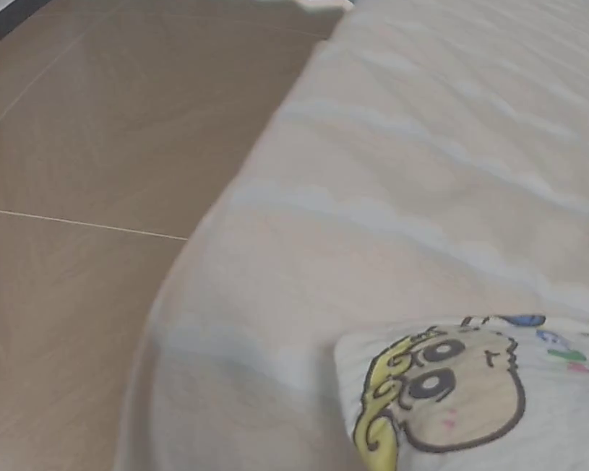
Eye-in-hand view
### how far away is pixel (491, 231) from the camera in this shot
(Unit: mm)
Along the camera's viewing axis, pixel (491, 231) is 177 mm out.

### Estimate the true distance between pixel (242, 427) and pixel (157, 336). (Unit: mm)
The 3D distance between pixel (242, 427) and pixel (157, 336) comes to 57 mm.

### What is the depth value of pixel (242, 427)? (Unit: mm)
The depth of pixel (242, 427) is 125 mm.

